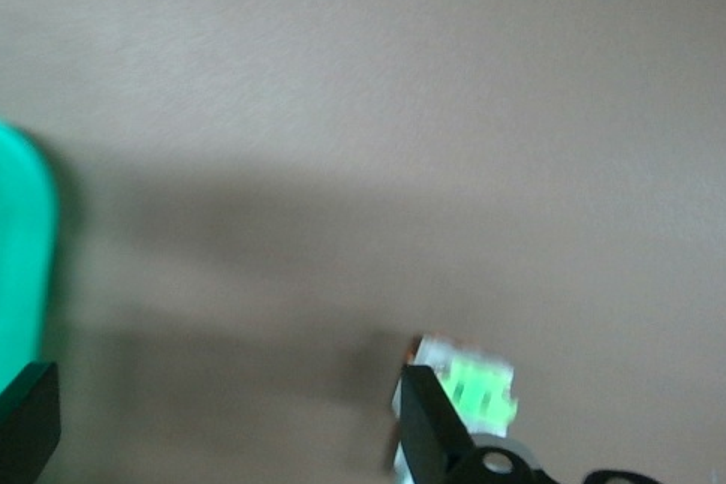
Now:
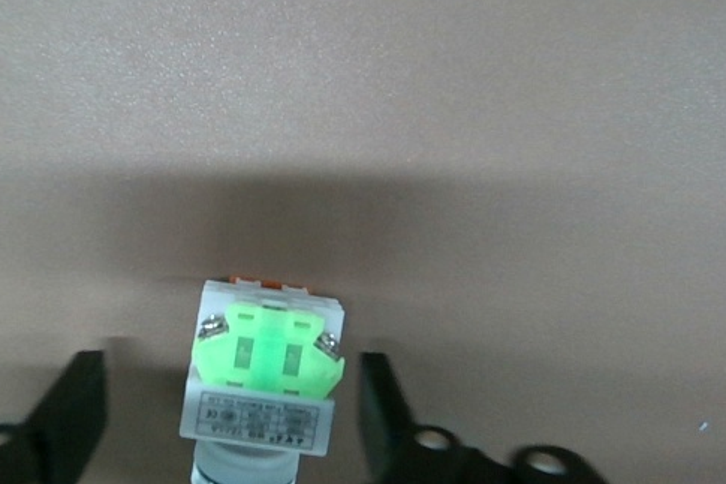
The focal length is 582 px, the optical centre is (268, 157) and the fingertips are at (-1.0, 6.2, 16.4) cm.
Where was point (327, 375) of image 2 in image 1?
[505, 414]
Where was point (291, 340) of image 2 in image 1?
[487, 388]
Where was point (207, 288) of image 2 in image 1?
[426, 341]
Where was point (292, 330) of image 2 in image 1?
[488, 381]
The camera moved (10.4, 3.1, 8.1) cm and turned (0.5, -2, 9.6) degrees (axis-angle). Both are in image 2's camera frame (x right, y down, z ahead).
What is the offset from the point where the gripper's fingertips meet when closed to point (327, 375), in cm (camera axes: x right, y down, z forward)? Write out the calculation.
Match in image 1: (505, 414)
Lens distortion: small
Without the rotation = (505, 414) rotated by (-0.5, 2, -9.6) degrees = (571, 379)
Shift in x = 571 - 327 = 244 px
Pixels from centre = 571 - 268 = 303 px
Depth = (focal length × move right - pixels from centre × move ahead) / shift = (582 × 10.4 - 303 × 8.1) / 244 = (6052.8 - 2454.3) / 244 = 3598.5 / 244 = 14.7 cm
Right of the camera = (x - centre x) × depth / focal length = (327 - 268) × 14.7 / 582 = 1.5 cm
Down from the camera = (y - centre y) × depth / focal length = (375 - 157) × 14.7 / 582 = 5.5 cm
From the fingertips = (right, down, depth) - fingertips = (1.5, 5.5, 14.7) - (-1.0, 6.2, 16.4) = (2.5, -0.7, -1.7) cm
Is that point where the fingertips would close? maybe
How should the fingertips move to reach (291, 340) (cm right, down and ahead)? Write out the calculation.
Match in image 1: (487, 388)
Lens distortion: small
Without the rotation = (487, 388) rotated by (-0.5, 2, -9.6) degrees = (548, 355)
Shift in x = 548 - 291 = 257 px
Pixels from centre = 548 - 268 = 280 px
Depth = (focal length × move right - pixels from centre × move ahead) / shift = (582 × 10.4 - 280 × 8.1) / 257 = (6052.8 - 2268) / 257 = 3784.8 / 257 = 14.7 cm
Right of the camera = (x - centre x) × depth / focal length = (291 - 268) × 14.7 / 582 = 0.6 cm
Down from the camera = (y - centre y) × depth / focal length = (340 - 157) × 14.7 / 582 = 4.6 cm
From the fingertips = (right, down, depth) - fingertips = (0.6, 4.6, 14.7) - (-1.0, 6.2, 16.4) = (1.6, -1.6, -1.7) cm
Is that point where the fingertips would close? maybe
